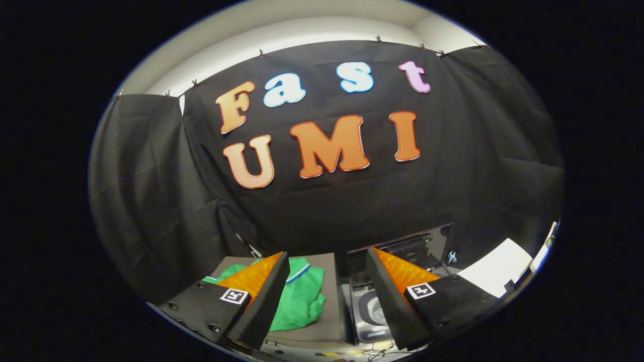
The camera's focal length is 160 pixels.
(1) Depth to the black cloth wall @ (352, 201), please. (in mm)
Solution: 876
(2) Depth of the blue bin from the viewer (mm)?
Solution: no blue bin visible
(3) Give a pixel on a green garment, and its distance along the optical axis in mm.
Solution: (302, 301), 253 mm
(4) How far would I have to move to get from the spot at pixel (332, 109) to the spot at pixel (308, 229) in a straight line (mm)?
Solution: 773
